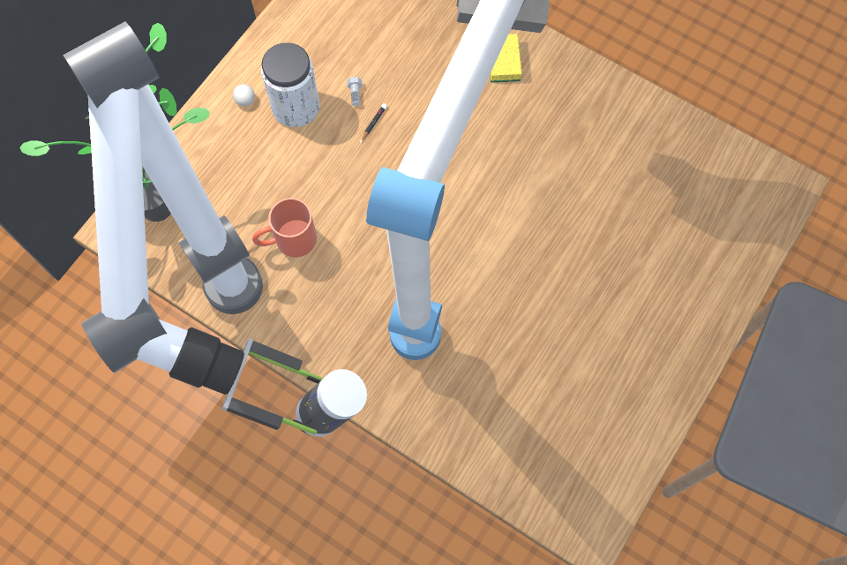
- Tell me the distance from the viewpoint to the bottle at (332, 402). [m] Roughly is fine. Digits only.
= 1.2
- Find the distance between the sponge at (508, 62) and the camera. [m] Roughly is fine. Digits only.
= 1.8
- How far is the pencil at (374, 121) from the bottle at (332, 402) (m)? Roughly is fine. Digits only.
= 0.7
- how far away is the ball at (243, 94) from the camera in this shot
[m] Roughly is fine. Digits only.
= 1.8
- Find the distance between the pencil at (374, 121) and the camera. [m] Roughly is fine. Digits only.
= 1.8
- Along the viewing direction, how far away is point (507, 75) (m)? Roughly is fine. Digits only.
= 1.8
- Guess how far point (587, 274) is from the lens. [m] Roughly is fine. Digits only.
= 1.7
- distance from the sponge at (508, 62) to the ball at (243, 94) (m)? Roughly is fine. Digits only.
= 0.5
